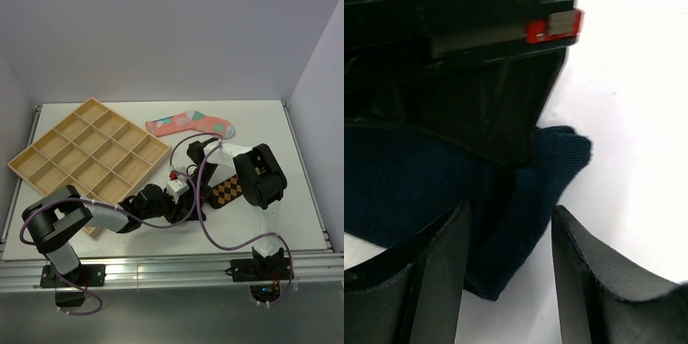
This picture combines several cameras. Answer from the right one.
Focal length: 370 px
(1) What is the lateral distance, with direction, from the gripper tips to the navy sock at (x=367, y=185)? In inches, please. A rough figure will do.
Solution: 3 inches left.
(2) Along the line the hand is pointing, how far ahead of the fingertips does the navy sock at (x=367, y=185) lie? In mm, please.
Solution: Around 20 millimetres.
